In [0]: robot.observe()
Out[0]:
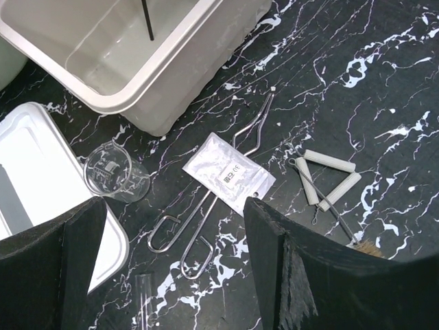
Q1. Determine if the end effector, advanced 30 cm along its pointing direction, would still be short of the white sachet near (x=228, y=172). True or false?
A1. False

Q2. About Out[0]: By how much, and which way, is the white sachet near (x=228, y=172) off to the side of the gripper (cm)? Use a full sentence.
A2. Measured sideways from the fingers, the position of the white sachet near (x=228, y=172) is 5.7 cm to the right.

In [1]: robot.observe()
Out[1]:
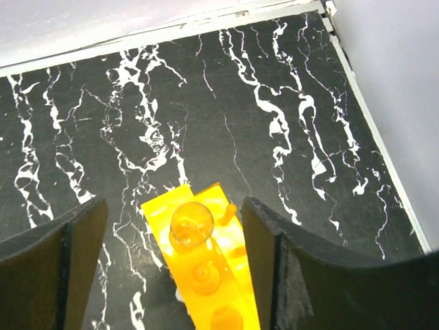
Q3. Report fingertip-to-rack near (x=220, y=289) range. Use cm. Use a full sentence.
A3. The distance from the fingertips to the rack near (x=220, y=289) is 8.9 cm.

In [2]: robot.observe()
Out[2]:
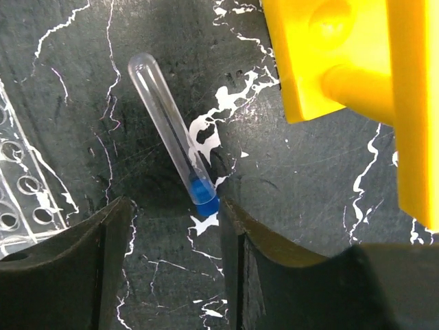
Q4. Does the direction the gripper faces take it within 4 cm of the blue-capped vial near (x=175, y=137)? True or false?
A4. True

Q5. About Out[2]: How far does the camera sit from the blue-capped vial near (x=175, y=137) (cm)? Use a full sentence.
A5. From where the picture was taken, the blue-capped vial near (x=175, y=137) is about 14.7 cm away.

